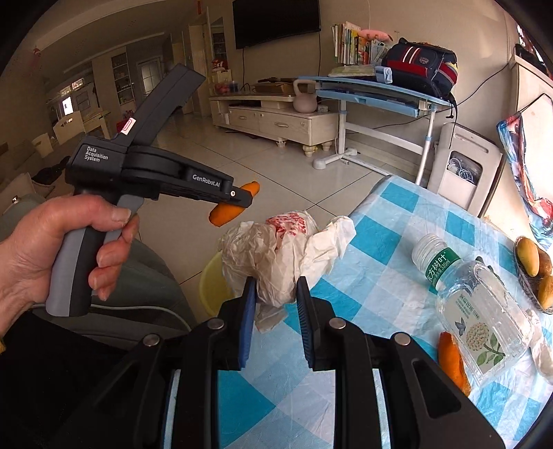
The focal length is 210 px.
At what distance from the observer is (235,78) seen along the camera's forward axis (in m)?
2.129

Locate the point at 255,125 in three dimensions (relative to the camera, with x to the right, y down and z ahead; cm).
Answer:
(-18.6, -93.2, 168.7)

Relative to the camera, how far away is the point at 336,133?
1.398 m

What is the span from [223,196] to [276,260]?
6.9 cm

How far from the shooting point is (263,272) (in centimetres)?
11.5

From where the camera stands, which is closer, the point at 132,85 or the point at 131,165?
the point at 131,165

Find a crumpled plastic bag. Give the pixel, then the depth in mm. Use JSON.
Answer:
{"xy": [277, 255], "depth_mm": 116}

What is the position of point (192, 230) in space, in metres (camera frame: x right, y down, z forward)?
(-0.388, -0.008, 0.930)

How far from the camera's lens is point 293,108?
1.394 m

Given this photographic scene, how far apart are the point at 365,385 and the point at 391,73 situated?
1019 mm

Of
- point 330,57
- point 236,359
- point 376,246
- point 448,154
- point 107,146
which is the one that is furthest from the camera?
point 330,57

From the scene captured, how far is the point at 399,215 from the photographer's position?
0.831 feet

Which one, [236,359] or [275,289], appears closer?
[236,359]

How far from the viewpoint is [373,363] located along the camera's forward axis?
0.200ft

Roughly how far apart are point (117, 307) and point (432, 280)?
556 mm

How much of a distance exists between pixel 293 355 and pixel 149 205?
1.299 m

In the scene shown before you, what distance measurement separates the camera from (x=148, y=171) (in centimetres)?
10.4

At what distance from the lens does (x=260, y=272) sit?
0.116 m
